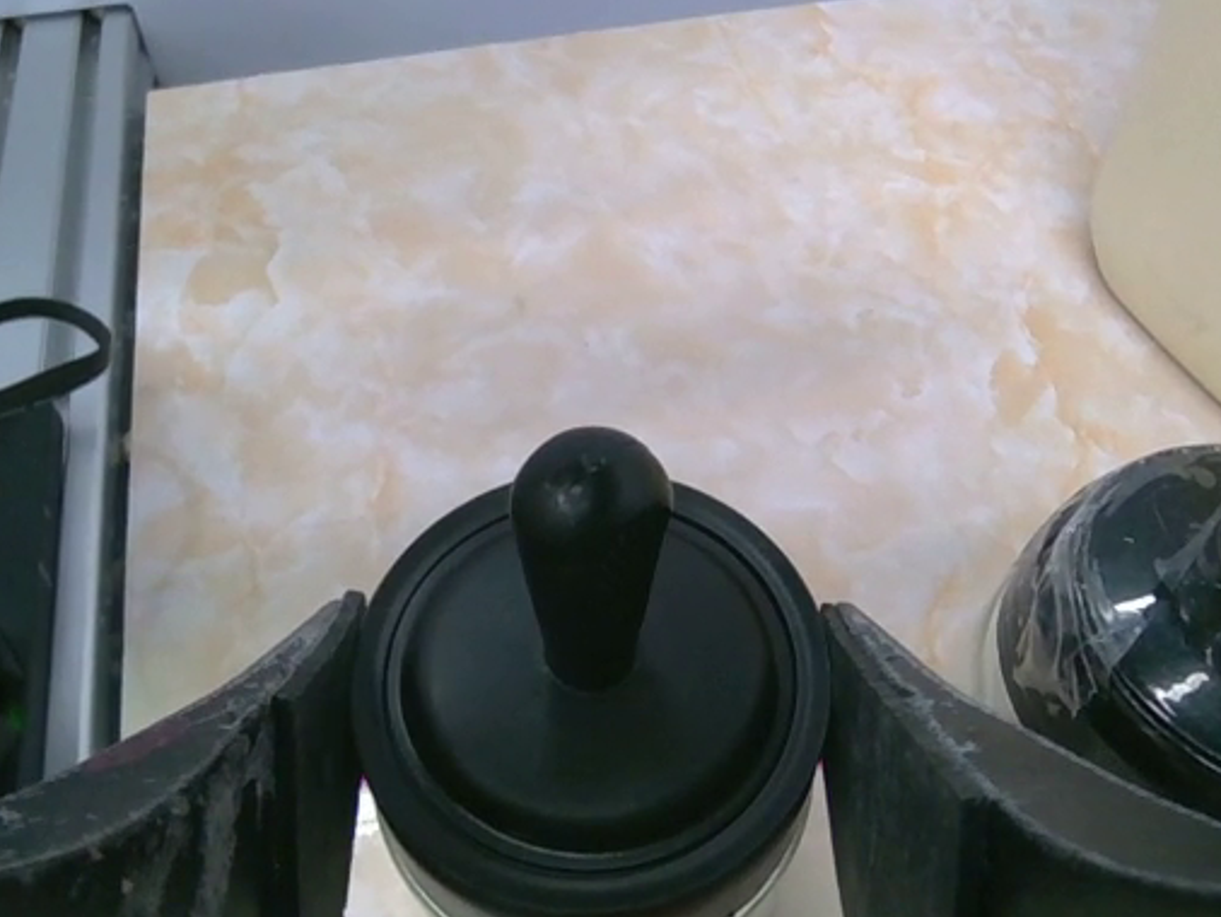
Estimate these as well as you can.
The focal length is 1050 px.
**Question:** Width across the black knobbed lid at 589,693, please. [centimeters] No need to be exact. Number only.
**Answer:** 6

